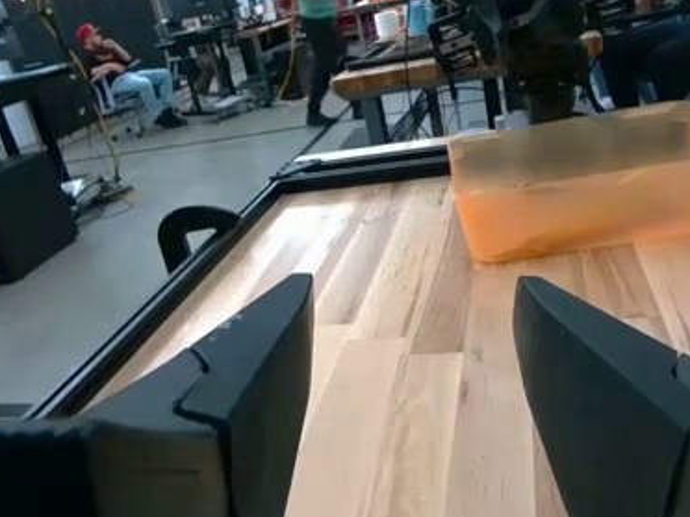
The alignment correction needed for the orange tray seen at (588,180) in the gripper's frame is 166 mm to the right and 94 mm down.
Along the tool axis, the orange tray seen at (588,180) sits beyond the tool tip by 366 mm.
